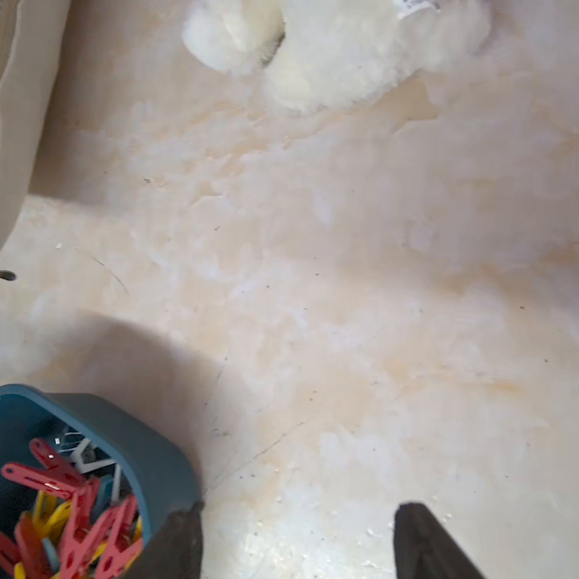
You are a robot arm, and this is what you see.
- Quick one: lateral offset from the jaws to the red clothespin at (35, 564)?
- Left by 179 mm
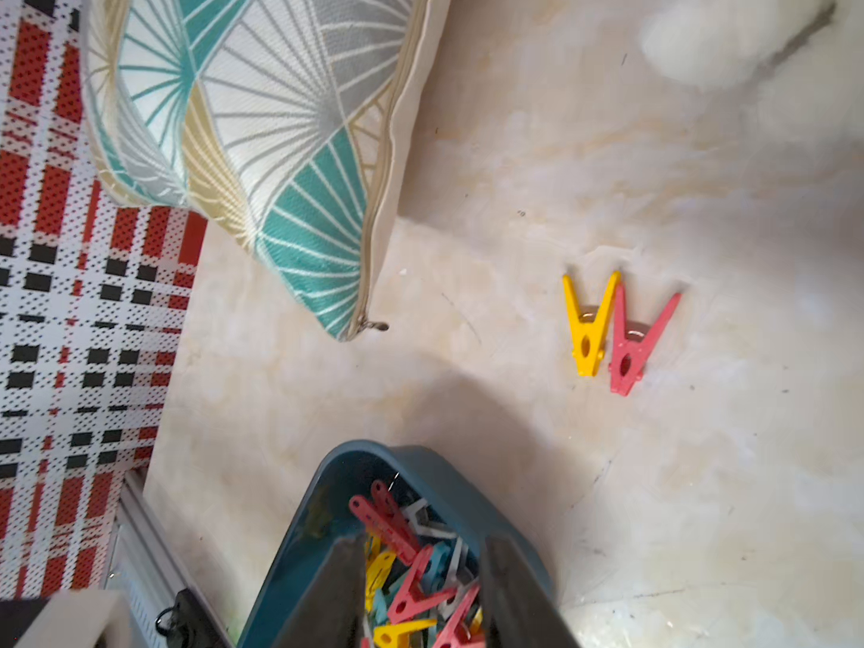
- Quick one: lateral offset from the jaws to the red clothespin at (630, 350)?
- Right by 105 mm
